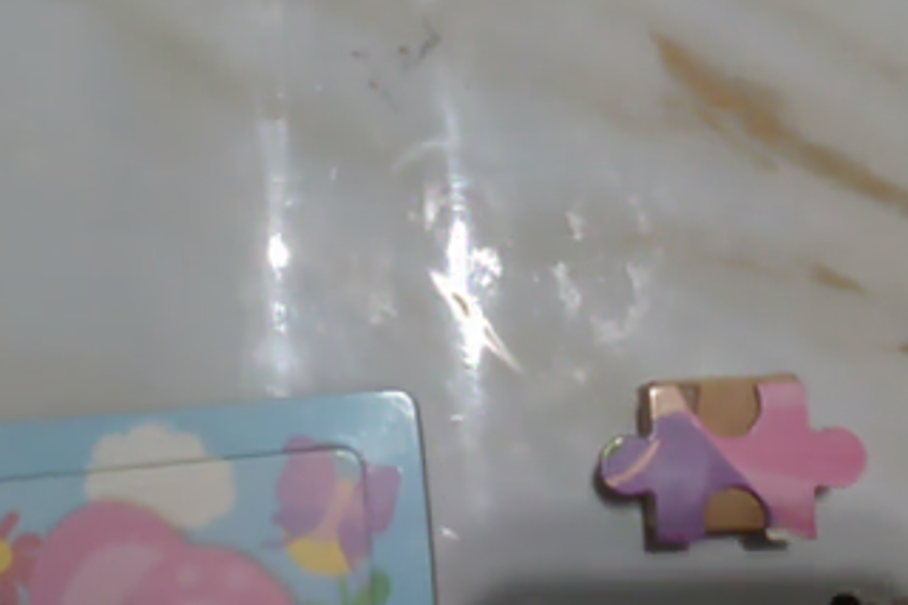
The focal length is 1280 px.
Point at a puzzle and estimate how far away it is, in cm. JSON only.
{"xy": [724, 461], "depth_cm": 25.3}
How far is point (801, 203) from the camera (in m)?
0.288
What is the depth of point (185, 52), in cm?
29.2
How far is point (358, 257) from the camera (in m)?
0.287
